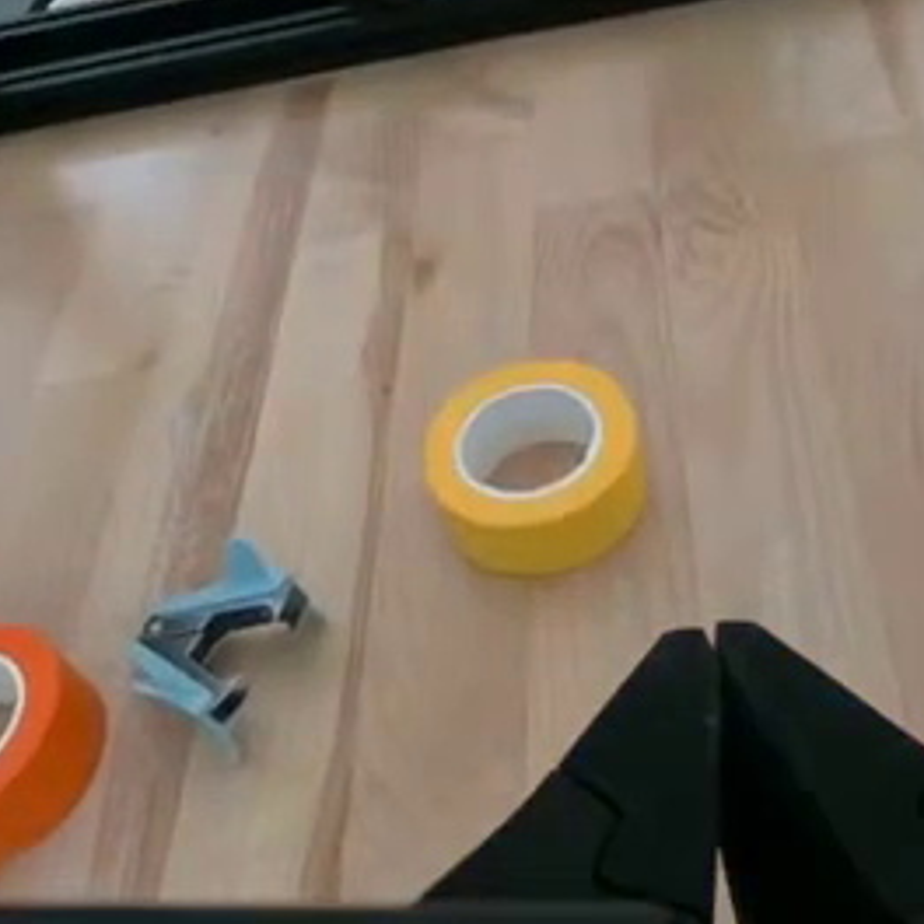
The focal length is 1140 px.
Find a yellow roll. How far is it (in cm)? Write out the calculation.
Position in the image: (547, 400)
Endpoints: (433, 488), (639, 447)
Span in pixels = √((639 - 433)² + (488 - 447)²) = 210 px
Actual span ≈ 5.9 cm
Depth = focal length · actual span / span in pixels = 1140 · 5.9 / 210 = 32.0 cm
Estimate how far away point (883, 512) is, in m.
0.311
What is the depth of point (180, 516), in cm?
35.9
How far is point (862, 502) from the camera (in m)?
0.314
